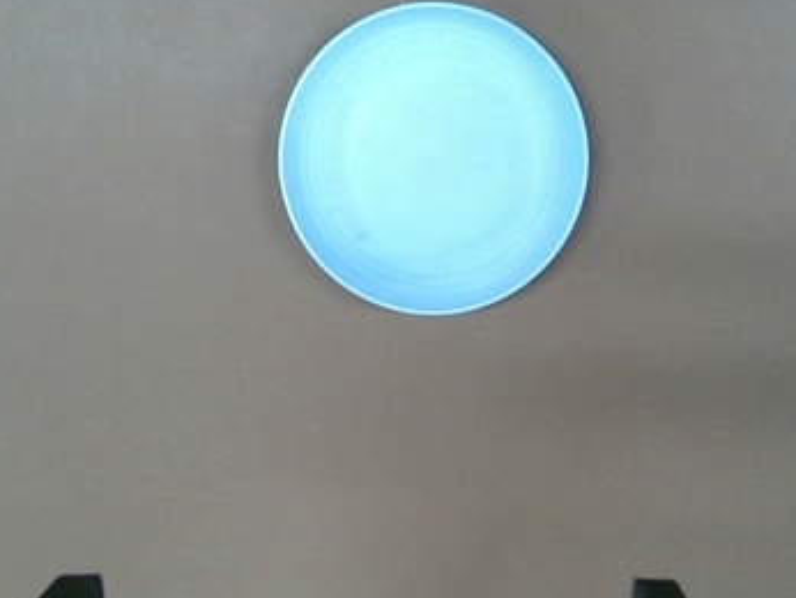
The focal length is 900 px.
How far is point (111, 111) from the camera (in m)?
0.598
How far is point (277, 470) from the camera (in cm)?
64.3
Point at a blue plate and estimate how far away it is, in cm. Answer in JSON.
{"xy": [433, 148], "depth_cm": 58.9}
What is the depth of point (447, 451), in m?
0.635
